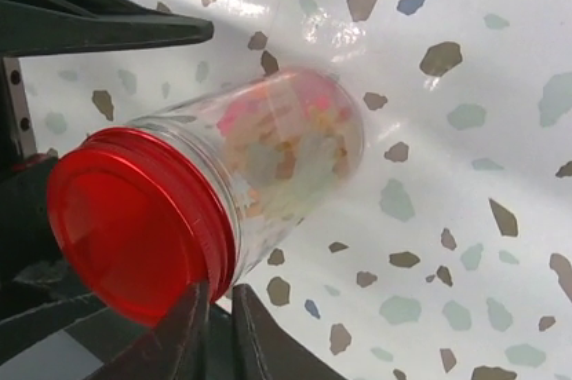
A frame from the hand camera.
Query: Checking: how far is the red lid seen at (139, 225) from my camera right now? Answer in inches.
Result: About 5.9 in from the camera.
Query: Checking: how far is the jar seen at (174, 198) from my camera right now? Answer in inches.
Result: About 5.6 in from the camera.
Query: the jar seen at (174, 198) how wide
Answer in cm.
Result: Probably around 5.8 cm.
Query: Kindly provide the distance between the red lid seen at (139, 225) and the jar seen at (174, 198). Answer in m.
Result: approx 0.015 m
